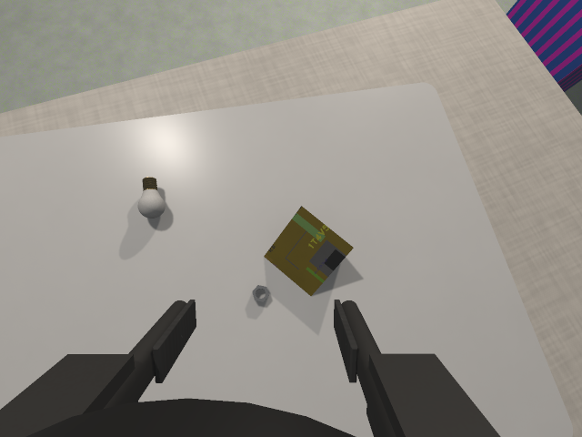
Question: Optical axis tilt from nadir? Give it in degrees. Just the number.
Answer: 17

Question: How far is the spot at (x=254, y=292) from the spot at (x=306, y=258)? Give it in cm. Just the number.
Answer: 5.2

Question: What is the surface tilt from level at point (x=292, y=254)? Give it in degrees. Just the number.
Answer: 34

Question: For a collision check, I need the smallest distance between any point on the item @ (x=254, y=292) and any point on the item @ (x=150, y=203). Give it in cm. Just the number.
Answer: 10.4

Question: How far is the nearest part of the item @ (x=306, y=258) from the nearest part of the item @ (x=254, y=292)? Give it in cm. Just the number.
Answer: 1.9

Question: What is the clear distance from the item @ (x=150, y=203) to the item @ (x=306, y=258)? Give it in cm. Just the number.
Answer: 9.7

